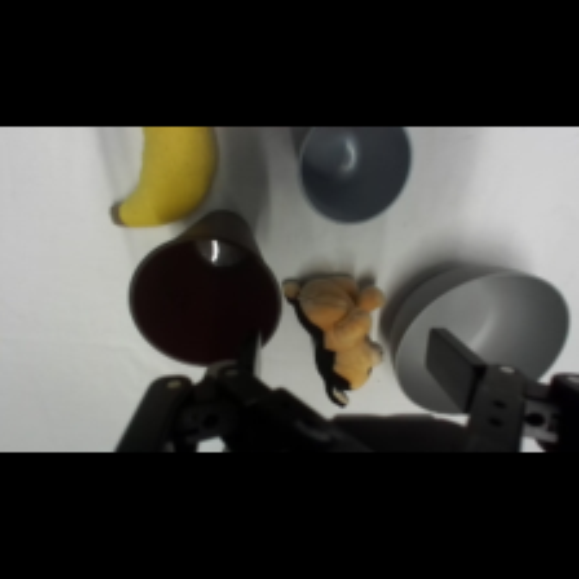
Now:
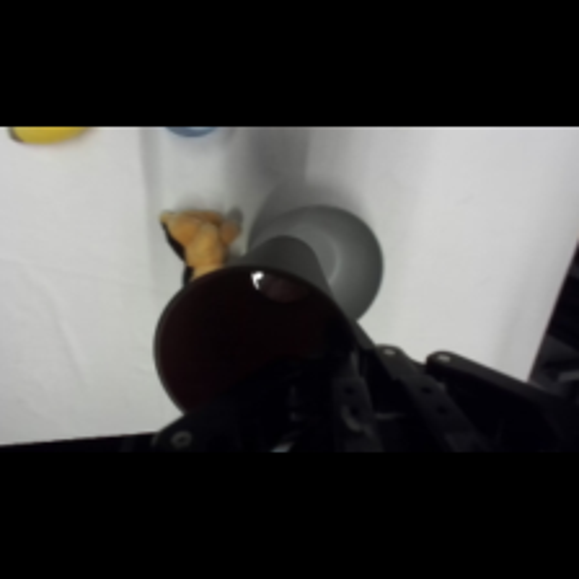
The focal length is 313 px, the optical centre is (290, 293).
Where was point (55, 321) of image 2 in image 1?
hidden
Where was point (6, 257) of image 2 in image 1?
[116, 344]
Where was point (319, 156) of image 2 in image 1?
[479, 195]
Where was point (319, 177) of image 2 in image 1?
[475, 220]
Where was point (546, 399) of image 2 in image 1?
on the gripper
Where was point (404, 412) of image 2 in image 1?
on the gripper
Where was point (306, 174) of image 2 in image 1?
[459, 219]
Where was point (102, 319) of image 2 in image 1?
hidden
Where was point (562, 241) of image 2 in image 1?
out of view
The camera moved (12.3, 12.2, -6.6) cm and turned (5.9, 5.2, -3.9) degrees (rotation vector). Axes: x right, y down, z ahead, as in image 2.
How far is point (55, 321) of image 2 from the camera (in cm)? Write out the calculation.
Same point in image 1: hidden, so can't triangulate
Depth by eye ≈ 42.4 cm
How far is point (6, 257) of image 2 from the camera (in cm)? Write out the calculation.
Same point in image 1: (116, 344)
Lens distortion: small
Without the rotation = (116, 344) rotated by (-5.9, -5.2, 3.9) degrees = (68, 368)
Disparity in y = 368 - 257 = 111 px
Pixels from centre = 368 - 293 = 75 px
Depth = (focal length · move down - pixels from centre · move ahead) / disparity = (313 · 12.2 - 75 · (-6.6)) / 111 = (3818.6 - (-495)) / 111 = 4313.6 / 111 = 38.9 cm
